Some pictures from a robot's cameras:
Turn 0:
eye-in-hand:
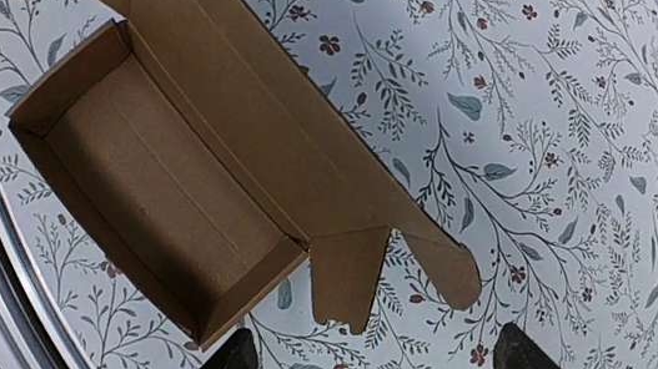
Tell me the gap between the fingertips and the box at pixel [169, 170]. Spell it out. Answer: twenty-two centimetres
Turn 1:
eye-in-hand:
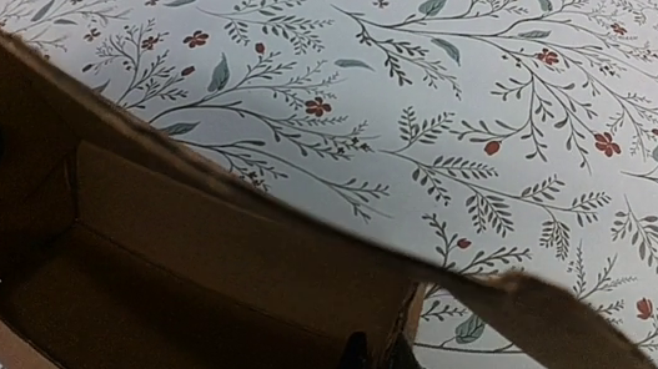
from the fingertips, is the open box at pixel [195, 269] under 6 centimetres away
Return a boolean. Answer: false
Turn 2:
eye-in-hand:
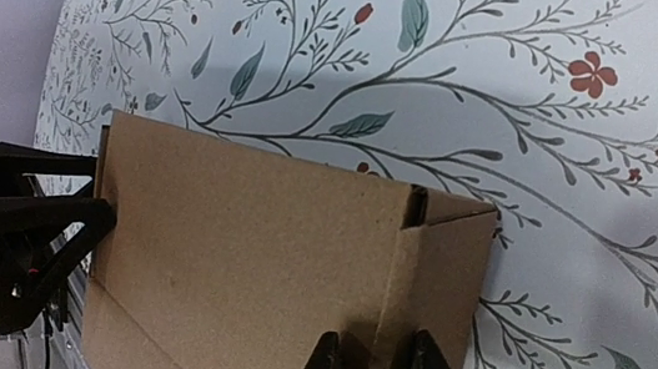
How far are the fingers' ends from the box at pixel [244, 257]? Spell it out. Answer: five centimetres
